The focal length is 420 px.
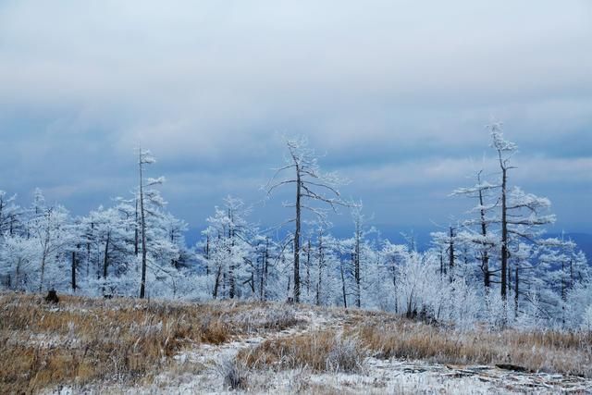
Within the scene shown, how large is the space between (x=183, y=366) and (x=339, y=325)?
7.59 metres

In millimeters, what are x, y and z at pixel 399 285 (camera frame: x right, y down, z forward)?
(4131, 3519, 17016)

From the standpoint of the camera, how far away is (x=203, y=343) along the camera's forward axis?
7770 mm

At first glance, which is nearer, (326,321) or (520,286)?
(326,321)

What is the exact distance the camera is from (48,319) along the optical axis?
818 cm

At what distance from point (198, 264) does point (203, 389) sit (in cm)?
5183

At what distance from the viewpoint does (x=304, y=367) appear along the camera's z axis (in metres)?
5.29

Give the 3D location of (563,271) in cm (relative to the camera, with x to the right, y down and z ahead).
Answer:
(3337, 922, 5294)

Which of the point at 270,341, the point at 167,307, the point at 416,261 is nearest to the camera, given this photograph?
the point at 270,341

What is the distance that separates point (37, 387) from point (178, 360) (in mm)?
2018

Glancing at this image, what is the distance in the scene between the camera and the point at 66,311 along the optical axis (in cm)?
976

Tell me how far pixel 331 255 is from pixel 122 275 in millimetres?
23928

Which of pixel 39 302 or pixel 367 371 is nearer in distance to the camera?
pixel 367 371

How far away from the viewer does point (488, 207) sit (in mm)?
22688

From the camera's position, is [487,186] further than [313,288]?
No

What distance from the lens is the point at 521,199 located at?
70.3 feet

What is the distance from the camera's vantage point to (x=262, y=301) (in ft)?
56.1

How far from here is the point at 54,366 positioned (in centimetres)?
497

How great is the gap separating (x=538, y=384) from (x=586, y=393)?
22.0 inches

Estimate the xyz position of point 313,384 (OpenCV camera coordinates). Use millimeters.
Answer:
(184, 2012, 4574)

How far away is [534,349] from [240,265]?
116ft

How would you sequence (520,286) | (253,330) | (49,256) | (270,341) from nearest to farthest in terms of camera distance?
(270,341) → (253,330) → (49,256) → (520,286)

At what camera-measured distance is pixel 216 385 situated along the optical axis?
4.74 metres
